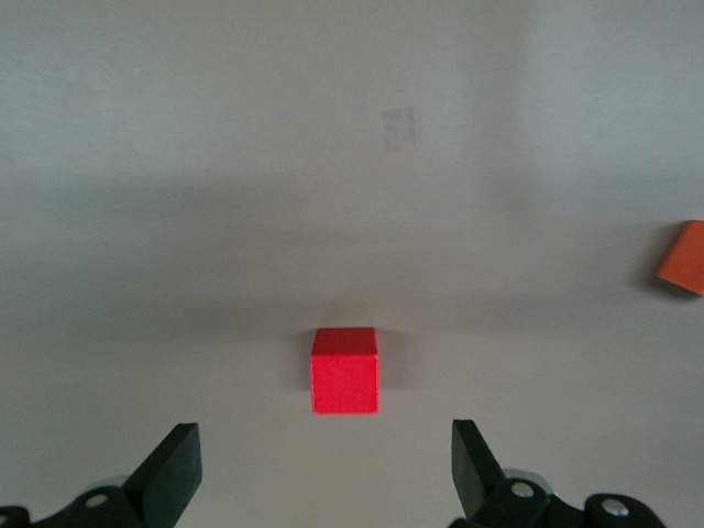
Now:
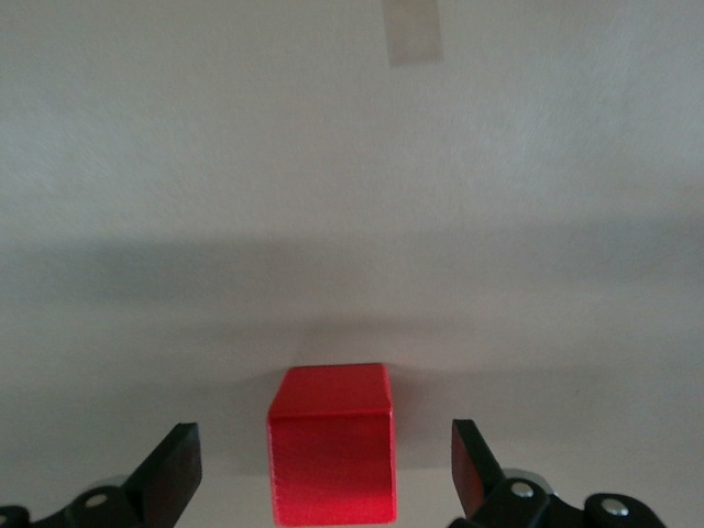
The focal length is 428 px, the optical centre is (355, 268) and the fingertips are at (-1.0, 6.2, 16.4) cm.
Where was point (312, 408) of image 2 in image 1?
[334, 353]
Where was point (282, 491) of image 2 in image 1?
[317, 395]
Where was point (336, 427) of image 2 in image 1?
[348, 364]
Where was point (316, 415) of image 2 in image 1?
[336, 356]
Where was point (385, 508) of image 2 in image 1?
[372, 406]
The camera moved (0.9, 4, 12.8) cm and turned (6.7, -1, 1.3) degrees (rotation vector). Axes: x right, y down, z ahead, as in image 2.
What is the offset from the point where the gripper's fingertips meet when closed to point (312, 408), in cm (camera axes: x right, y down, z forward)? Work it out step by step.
Same point in image 1: (334, 353)
Lens distortion: small
Corrected for the turn = (334, 353) rotated by (-6.7, 1, -1.3) degrees = (344, 407)
Parallax in x = 344 - 312 = 32 px
Pixels from centre = 344 - 355 = -11 px
Depth = (focal length * move right - pixels from centre * move ahead) / parallax = (428 * 0.9 - (-11) * 12.8) / 32 = (385.2 - (-140.8)) / 32 = 526 / 32 = 16.4 cm
Right of the camera = (x - centre x) * depth / focal length = (312 - 355) * 16.4 / 428 = -1.6 cm
Down from the camera = (y - centre y) * depth / focal length = (408 - 268) * 16.4 / 428 = 5.4 cm
Offset = (right, down, depth) - fingertips = (-1.6, 5.4, 16.4) - (-1.0, 6.2, 16.4) = (-0.6, -0.8, 0.0) cm
Is that point where the fingertips would close? yes
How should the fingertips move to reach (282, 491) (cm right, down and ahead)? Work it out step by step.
Same point in image 1: (317, 395)
Lens distortion: small
Corrected for the turn = (317, 395) rotated by (-6.7, 1, -1.3) degrees = (327, 452)
Parallax in x = 327 - 282 = 45 px
Pixels from centre = 327 - 355 = -28 px
Depth = (focal length * move right - pixels from centre * move ahead) / parallax = (428 * 0.9 - (-28) * 12.8) / 45 = (385.2 - (-358.4)) / 45 = 743.6 / 45 = 16.5 cm
Right of the camera = (x - centre x) * depth / focal length = (282 - 355) * 16.5 / 428 = -2.8 cm
Down from the camera = (y - centre y) * depth / focal length = (491 - 268) * 16.5 / 428 = 8.6 cm
Offset = (right, down, depth) - fingertips = (-2.8, 8.6, 16.5) - (-1.0, 6.2, 16.4) = (-1.8, 2.4, 0.1) cm
Is that point where the fingertips would close? no
